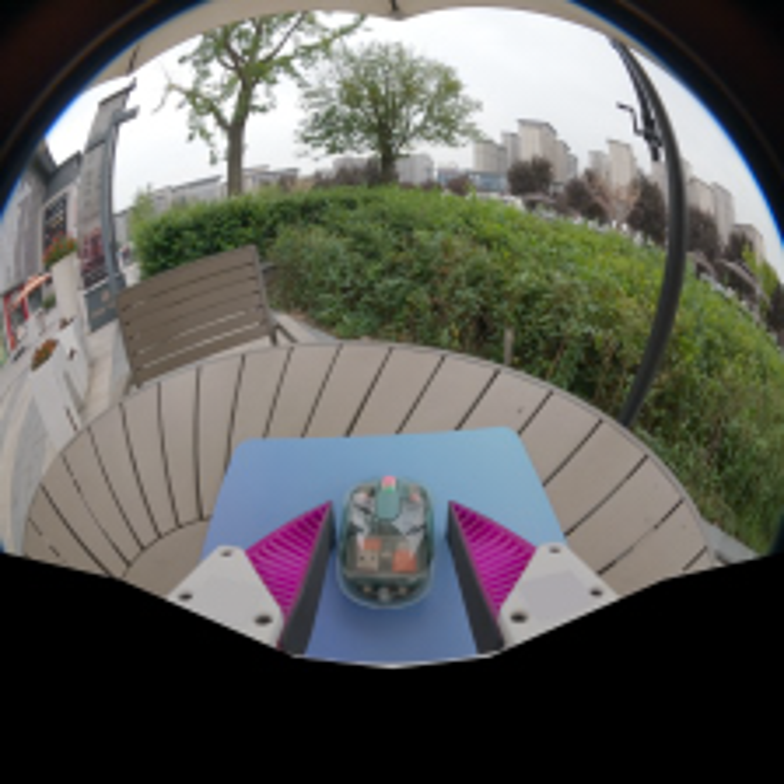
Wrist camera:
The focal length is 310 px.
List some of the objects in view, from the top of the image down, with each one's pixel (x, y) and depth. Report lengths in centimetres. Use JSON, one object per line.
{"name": "brown slatted chair", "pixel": [187, 313], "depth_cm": 70.1}
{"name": "blue mouse pad", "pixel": [267, 481], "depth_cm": 22.8}

